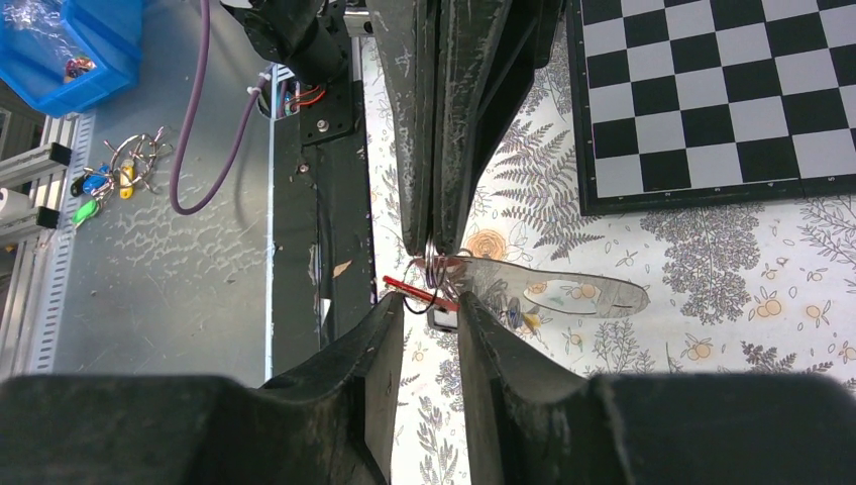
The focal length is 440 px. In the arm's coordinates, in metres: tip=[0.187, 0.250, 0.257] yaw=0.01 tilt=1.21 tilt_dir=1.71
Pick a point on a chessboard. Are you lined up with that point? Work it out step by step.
Chessboard: at (715, 80)
Where the gripper would land if it went straight down: (527, 354)
Error right in the image ≈ 0.175 m
Error up in the image ≈ 0.218 m
Image right, in the arm's axes = (cos(yaw), sin(yaw)) = (cos(0.01), sin(0.01)) = (1.000, 0.010)
Image up, in the arm's axes = (-sin(yaw), cos(yaw)) = (-0.010, 1.000)
Move = error right × image right + error up × image up = 0.175 × (1.000, 0.010) + 0.218 × (-0.010, 1.000) = (0.173, 0.220) m
New position = tip + move = (0.187, 0.250) + (0.173, 0.220) = (0.360, 0.470) m
Length of the move = √(0.173² + 0.220²) = 0.280 m
Lined up (within 0.02 m)? 0.280 ≥ 0.02, so no
